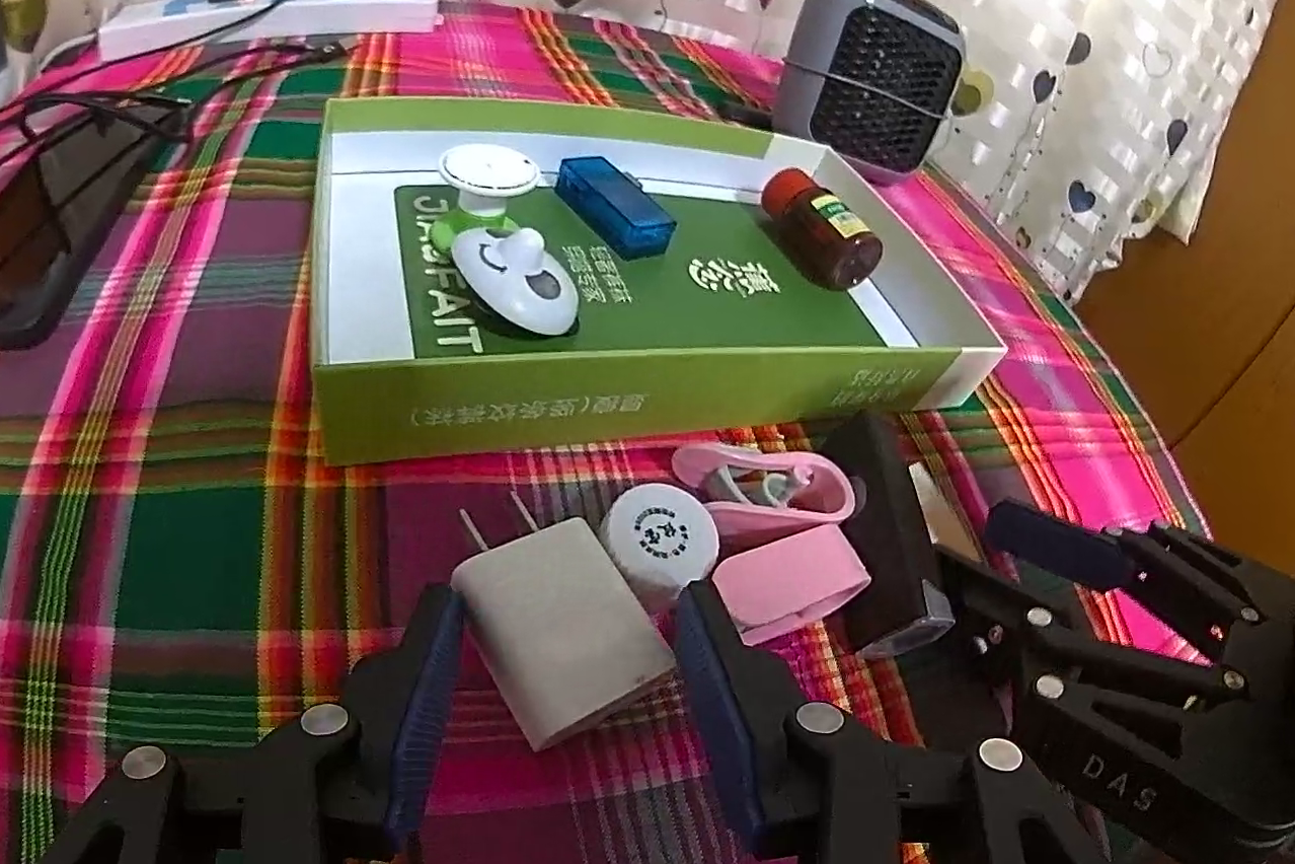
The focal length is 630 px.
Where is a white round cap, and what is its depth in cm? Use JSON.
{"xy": [658, 533], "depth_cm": 13.6}
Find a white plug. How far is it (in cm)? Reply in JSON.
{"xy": [567, 643], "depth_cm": 11.5}
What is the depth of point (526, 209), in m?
0.231
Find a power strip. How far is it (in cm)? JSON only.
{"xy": [376, 7], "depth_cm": 34.1}
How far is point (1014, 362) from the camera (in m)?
0.261
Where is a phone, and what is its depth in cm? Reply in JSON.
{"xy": [67, 226], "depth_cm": 17.0}
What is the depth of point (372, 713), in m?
0.079
